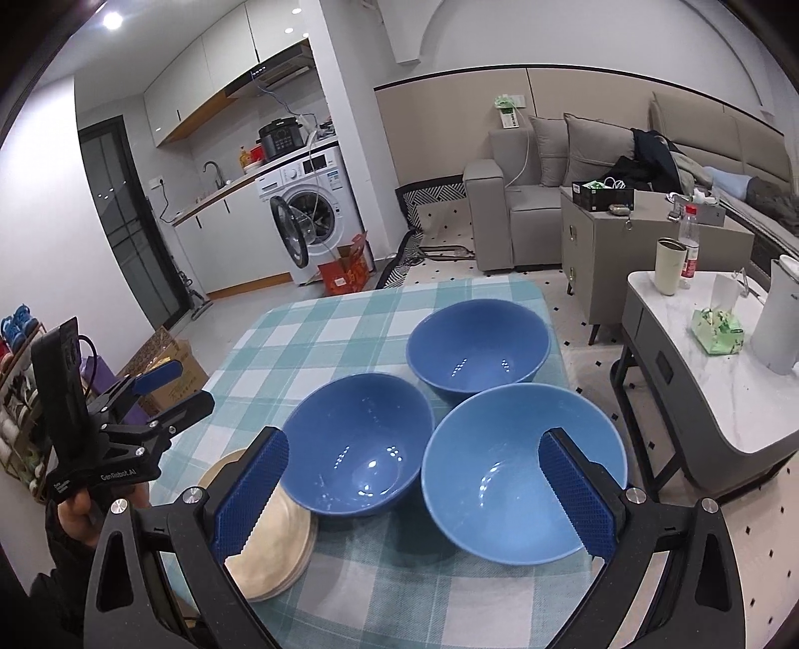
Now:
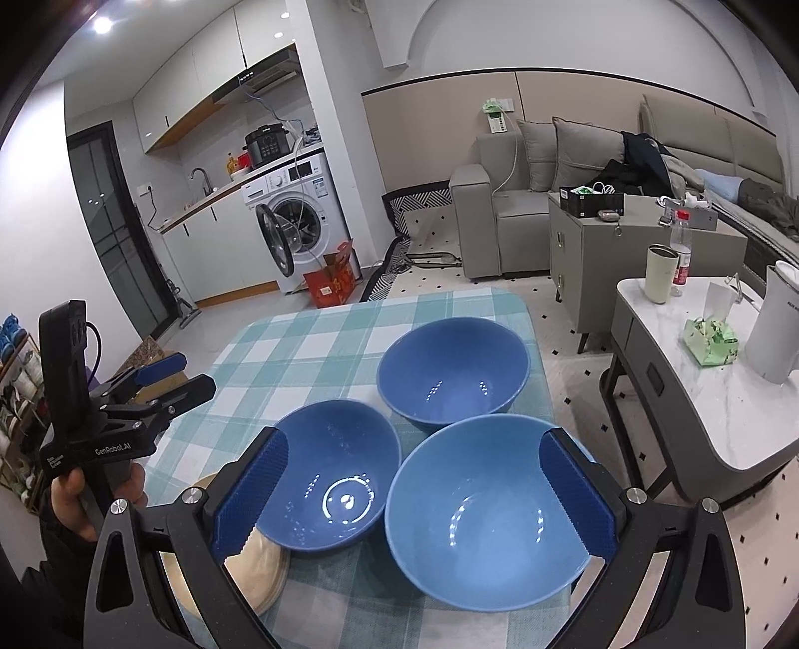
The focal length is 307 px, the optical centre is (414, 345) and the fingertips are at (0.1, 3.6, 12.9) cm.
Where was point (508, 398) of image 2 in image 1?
[530, 372]
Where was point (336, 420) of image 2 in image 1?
[366, 393]
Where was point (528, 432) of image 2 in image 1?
[552, 401]
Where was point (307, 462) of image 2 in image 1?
[335, 435]
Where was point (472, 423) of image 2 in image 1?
[498, 391]
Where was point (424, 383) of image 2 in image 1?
[451, 359]
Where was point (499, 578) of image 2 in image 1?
[528, 538]
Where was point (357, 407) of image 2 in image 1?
[387, 380]
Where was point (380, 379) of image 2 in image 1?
[410, 354]
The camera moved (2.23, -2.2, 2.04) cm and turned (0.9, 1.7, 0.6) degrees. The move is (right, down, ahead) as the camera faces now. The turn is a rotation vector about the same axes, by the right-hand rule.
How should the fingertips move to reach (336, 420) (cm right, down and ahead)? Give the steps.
Same point in image 1: (366, 393)
Lens distortion: too large to triangulate
Depth by eye ≈ 32.4 cm
Right of the camera ≈ -8.5 cm
Down from the camera ≈ 8.3 cm
From the fingertips = (right, down, depth) - fingertips = (-8.5, 8.3, 32.4) - (0.1, 3.6, 12.9) = (-8.6, 4.7, 19.5) cm
Is that point where the fingertips would close? no
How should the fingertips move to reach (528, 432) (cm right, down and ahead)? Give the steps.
Same point in image 1: (552, 401)
Lens distortion: too large to triangulate
Depth by eye ≈ 24.9 cm
Right of the camera ≈ 10.0 cm
Down from the camera ≈ 7.7 cm
From the fingertips = (right, down, depth) - fingertips = (10.0, 7.7, 24.9) - (0.1, 3.6, 12.9) = (9.9, 4.1, 12.0) cm
Is that point where the fingertips would close? no
